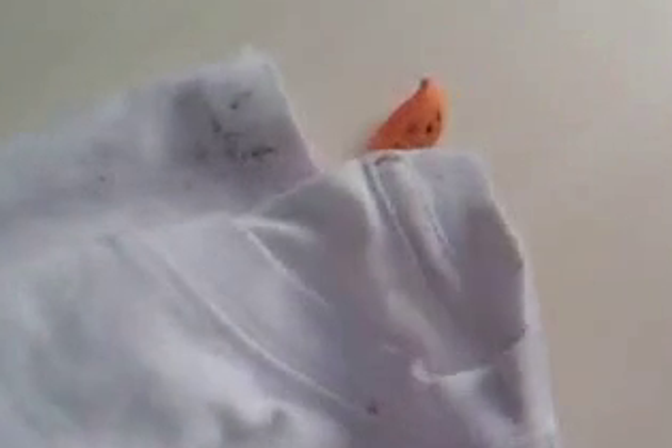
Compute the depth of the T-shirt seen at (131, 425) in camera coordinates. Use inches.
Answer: roughly 9.3 in
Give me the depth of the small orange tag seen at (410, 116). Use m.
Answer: roughly 0.292 m
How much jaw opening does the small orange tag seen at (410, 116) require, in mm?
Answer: roughly 15 mm
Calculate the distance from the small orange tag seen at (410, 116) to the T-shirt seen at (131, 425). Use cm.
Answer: roughly 11.3 cm
